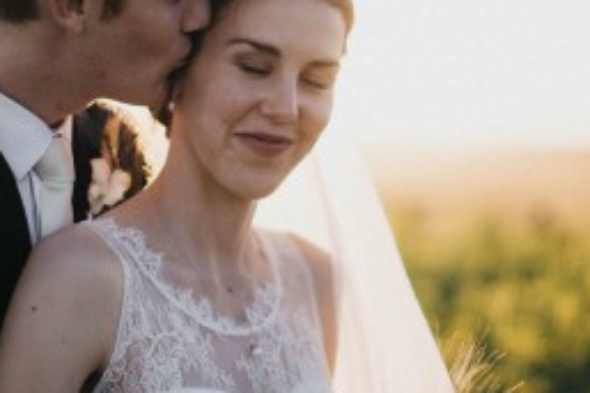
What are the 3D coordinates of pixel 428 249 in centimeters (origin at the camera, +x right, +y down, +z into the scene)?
(151, 60, 1316)

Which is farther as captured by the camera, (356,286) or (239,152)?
(356,286)

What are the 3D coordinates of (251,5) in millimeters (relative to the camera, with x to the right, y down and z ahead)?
(-116, -504, 3011)

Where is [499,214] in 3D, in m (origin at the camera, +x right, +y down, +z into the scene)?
(2.71, 0.24, 15.48)

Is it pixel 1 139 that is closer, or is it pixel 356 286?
pixel 1 139

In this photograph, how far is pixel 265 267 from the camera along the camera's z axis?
11.2 ft

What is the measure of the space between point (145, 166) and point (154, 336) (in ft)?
2.91

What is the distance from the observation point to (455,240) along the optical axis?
1364 centimetres

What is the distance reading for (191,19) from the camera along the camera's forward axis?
9.94 feet

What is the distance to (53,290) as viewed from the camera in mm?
2663

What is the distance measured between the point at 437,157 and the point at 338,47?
30.7 meters

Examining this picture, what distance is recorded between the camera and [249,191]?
10.1 feet

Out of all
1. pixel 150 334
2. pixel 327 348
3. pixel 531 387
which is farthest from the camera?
pixel 531 387

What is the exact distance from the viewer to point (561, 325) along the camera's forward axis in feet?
33.1

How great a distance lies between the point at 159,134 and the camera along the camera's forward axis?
3.62m

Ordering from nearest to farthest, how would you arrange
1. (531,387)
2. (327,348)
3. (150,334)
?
(150,334) < (327,348) < (531,387)

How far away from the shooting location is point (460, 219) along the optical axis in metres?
15.5

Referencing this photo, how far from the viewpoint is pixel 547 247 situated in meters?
13.6

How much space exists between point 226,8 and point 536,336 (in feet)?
24.2

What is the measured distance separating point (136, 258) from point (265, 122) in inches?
19.2

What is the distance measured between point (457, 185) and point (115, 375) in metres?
29.4

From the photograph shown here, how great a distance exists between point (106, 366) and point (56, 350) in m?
0.19

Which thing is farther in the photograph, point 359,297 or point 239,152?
point 359,297
